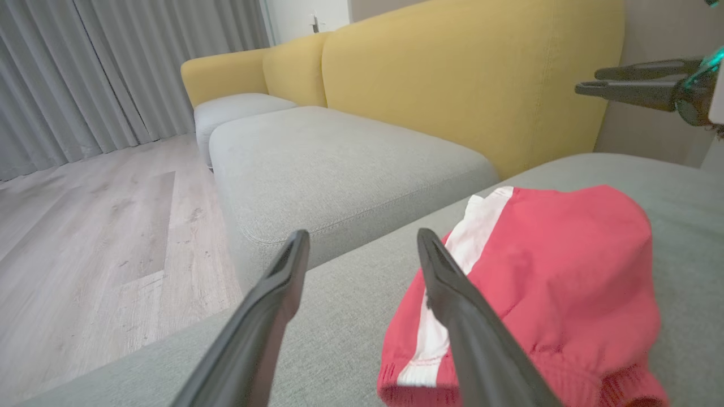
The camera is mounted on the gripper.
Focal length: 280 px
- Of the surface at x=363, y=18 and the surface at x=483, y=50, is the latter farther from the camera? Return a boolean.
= false
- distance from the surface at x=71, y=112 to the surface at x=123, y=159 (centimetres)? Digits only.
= 75.3
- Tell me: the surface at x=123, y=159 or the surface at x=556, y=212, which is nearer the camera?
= surface at x=556, y=212
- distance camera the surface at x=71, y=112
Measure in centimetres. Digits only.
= 237.7
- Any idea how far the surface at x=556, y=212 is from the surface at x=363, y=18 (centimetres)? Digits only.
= 159.6
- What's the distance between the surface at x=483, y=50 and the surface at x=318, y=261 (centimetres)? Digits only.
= 57.3
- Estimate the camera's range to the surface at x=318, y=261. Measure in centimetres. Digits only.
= 44.1
